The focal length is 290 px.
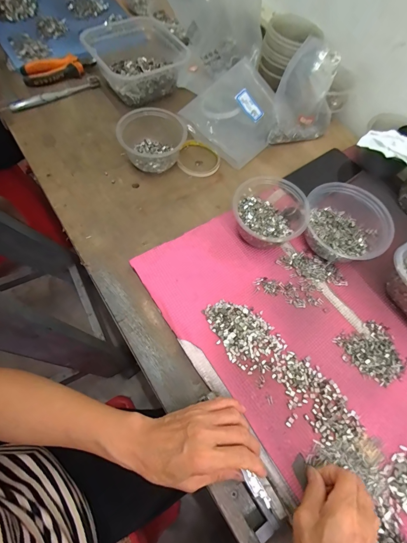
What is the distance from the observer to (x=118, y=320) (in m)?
0.413

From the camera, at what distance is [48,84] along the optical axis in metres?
0.592

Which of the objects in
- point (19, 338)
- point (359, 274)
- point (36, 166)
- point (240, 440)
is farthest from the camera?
point (19, 338)

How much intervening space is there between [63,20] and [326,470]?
37.95 inches

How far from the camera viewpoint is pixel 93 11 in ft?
2.289

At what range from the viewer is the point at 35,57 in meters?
0.610

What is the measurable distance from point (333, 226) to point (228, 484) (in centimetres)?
40.3

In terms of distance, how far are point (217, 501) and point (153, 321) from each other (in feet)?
0.748

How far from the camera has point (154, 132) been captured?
53.4 cm

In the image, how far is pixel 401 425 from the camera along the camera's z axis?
37.4cm

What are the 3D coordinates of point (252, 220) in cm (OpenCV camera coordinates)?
(7.4, -7.6, 44.0)

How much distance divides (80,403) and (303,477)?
0.895 ft

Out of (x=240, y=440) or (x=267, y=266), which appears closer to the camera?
(x=240, y=440)

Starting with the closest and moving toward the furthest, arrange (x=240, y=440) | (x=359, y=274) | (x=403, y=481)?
(x=240, y=440) < (x=403, y=481) < (x=359, y=274)

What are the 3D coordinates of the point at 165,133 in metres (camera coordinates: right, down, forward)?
(-0.069, -0.255, 0.543)

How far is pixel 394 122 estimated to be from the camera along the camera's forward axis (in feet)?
1.766

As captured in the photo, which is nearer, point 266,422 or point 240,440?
point 240,440

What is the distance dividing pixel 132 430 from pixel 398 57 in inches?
28.73

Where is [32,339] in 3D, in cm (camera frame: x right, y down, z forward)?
(-36.5, 14.4, 62.6)

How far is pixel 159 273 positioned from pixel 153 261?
0.023m

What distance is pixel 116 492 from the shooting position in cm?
50.9

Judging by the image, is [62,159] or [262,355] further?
[62,159]

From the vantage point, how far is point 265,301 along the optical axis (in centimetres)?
43.4
